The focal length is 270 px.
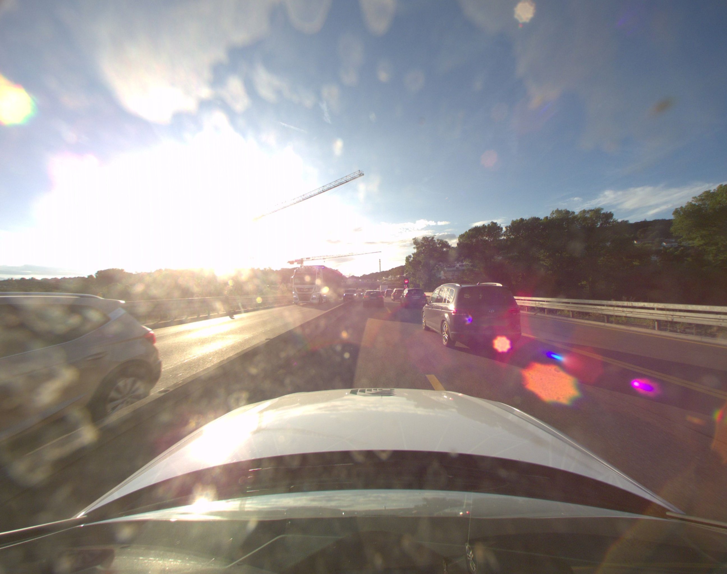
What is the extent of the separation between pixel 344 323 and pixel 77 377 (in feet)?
30.7

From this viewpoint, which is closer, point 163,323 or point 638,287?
point 163,323

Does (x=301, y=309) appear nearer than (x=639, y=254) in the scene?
Yes

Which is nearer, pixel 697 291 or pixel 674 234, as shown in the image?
pixel 697 291

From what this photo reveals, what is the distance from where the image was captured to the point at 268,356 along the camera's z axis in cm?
485

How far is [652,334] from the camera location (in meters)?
8.38

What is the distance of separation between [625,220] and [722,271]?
25662 millimetres

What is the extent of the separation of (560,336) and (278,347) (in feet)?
26.6

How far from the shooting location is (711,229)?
71.7 meters

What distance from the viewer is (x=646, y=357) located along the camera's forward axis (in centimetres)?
567

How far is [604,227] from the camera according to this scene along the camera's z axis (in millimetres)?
79041

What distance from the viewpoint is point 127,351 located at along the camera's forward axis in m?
3.04

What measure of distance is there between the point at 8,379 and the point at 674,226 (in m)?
114

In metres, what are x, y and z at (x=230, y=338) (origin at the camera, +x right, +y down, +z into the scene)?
(-4.22, 1.60, 8.30)

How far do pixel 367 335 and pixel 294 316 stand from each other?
8.01 meters

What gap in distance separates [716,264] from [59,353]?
115440 mm

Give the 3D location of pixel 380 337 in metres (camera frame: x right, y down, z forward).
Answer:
(0.36, 1.59, 8.46)

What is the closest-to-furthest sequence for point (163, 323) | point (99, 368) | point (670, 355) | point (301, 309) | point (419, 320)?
point (99, 368) < point (163, 323) < point (670, 355) < point (419, 320) < point (301, 309)

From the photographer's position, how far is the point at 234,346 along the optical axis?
7285mm

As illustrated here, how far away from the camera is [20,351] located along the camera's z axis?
2.03 m

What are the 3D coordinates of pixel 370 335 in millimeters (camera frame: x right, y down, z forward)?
(69, 1585, 8803)

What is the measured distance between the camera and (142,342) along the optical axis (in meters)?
3.29

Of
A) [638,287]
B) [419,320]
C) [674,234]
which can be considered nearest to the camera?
[419,320]
